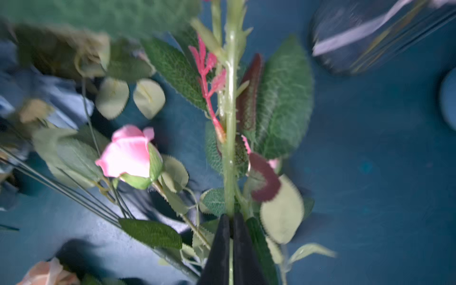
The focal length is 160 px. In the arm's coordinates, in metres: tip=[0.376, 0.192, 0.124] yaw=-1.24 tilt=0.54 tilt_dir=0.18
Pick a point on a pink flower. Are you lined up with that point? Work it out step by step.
Pink flower: at (124, 157)
Where the gripper would land: (223, 184)
Gap right in the image ≈ -0.100 m
Gap up in the image ≈ 0.033 m
Image right, in the arm's axes = (cos(yaw), sin(yaw)) = (cos(-1.24), sin(-1.24)) = (0.325, -0.946)
Image up, in the arm's axes = (-sin(yaw), cos(yaw)) = (0.946, 0.325)
Move = gap right × image right + gap up × image up = -0.100 × (0.325, -0.946) + 0.033 × (0.946, 0.325) = (-0.001, 0.105) m
Goal = tip + move = (0.376, 0.192) + (-0.001, 0.105) = (0.375, 0.297) m
Distance to move = √((-0.001)² + 0.105²) = 0.105 m
Lined up (within 0.02 m)? 0.105 ≥ 0.02, so no
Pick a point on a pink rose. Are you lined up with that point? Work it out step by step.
Pink rose: at (46, 273)
Where the gripper would land: (223, 184)
Gap right in the image ≈ -0.181 m
Gap up in the image ≈ -0.078 m
Image right, in the arm's axes = (cos(yaw), sin(yaw)) = (cos(-1.24), sin(-1.24)) = (0.325, -0.946)
Image up, in the arm's axes = (-sin(yaw), cos(yaw)) = (0.946, 0.325)
Move = gap right × image right + gap up × image up = -0.181 × (0.325, -0.946) + (-0.078) × (0.946, 0.325) = (-0.133, 0.146) m
Goal = tip + move = (0.376, 0.192) + (-0.133, 0.146) = (0.243, 0.338) m
Distance to move = √((-0.133)² + 0.146²) = 0.197 m
Lined up (within 0.02 m)? 0.197 ≥ 0.02, so no
